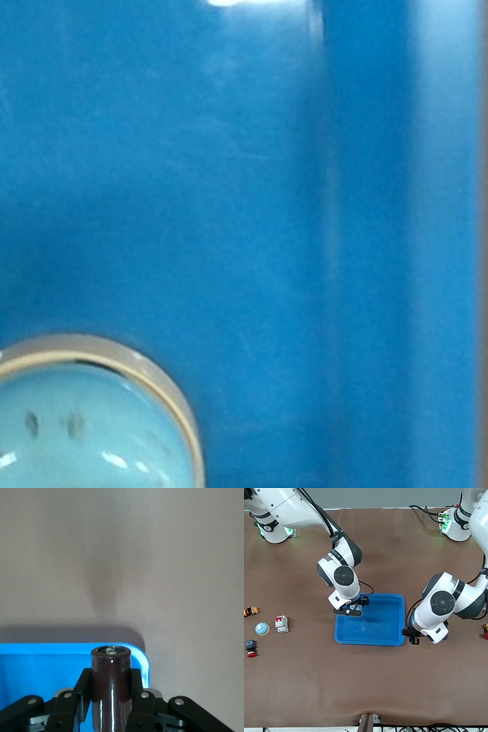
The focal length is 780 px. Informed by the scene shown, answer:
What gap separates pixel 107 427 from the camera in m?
0.161

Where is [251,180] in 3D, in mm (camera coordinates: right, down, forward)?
(1, -15, 183)

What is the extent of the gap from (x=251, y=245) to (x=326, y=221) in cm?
1.8

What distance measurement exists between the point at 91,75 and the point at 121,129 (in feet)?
0.046

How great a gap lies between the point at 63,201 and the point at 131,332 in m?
0.036

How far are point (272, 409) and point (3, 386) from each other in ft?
0.219

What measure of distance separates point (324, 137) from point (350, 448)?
0.075 m

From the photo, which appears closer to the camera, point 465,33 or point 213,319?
point 465,33

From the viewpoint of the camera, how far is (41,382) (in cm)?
16.5

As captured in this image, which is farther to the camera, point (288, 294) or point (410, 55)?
point (288, 294)

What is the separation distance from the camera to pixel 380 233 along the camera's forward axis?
0.559ft

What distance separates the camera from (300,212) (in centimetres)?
18.6

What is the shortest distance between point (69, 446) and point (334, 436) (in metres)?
0.070

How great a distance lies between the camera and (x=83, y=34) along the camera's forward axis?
17.3cm

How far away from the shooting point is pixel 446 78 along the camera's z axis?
158 millimetres

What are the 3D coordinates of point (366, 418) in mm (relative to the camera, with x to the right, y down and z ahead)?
(28, 41, 184)

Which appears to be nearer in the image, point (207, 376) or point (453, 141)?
point (453, 141)

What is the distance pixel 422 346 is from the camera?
6.61 inches

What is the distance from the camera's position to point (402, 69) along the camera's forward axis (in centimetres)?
15.9

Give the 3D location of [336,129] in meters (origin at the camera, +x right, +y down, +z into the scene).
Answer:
(0.020, -0.025, 0.179)

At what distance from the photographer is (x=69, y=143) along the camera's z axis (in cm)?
17.7
